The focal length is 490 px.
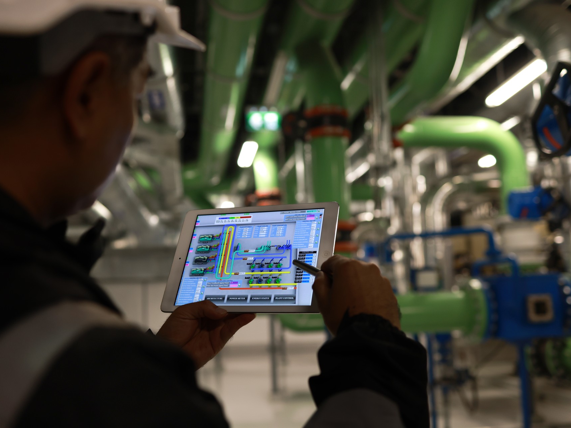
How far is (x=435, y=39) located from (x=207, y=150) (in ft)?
9.94

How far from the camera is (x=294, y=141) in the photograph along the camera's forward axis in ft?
19.1

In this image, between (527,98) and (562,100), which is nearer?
(562,100)

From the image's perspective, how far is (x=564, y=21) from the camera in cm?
250

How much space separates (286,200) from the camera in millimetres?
5953

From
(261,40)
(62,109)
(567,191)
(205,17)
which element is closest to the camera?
(62,109)

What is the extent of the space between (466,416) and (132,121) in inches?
168

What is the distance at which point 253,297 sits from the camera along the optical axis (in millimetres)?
923

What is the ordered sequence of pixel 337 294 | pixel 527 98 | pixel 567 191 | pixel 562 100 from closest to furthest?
1. pixel 337 294
2. pixel 562 100
3. pixel 567 191
4. pixel 527 98

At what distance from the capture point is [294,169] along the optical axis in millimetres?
6425

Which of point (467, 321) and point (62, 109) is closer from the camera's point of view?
point (62, 109)

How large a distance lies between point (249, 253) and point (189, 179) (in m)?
6.01

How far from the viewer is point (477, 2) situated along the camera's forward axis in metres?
3.09

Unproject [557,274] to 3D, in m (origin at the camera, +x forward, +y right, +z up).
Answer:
(3.04, 1.70, -0.38)

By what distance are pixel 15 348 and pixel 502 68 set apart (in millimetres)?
5497

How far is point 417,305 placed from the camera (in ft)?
9.97

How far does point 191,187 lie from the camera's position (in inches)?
279

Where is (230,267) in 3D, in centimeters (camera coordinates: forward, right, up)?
(97, -11, -11)

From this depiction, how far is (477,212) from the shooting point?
9004mm

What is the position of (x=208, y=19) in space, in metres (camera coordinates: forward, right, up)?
(3.30, -0.52, 1.32)

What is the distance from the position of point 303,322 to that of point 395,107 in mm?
1885

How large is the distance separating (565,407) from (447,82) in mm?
3213

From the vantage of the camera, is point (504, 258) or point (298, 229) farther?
point (504, 258)
